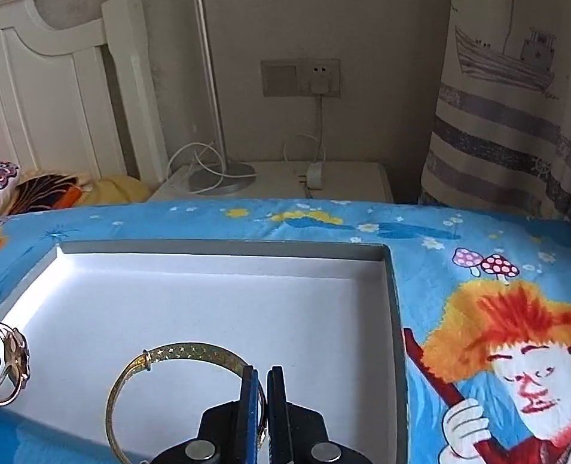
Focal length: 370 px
Measured from the camera, the point at column 42, row 433 is 167 millimeters away.
The picture puts the point at column 81, row 286 at a depth of 290 millimeters.
In camera coordinates, the point at column 529, row 48 has a depth of 398 millimeters.
Seen from the camera, of the point at column 48, row 175 and the point at column 373, row 402 the further one is the point at column 48, row 175.
In the real scene, the point at column 42, row 433 and the point at column 48, row 175 are separated by 920 millimeters, point to point.
The range from the camera to the point at column 229, row 460 is 71 millimeters.
The point at column 23, row 461 appears at a camera distance of 149 millimeters.
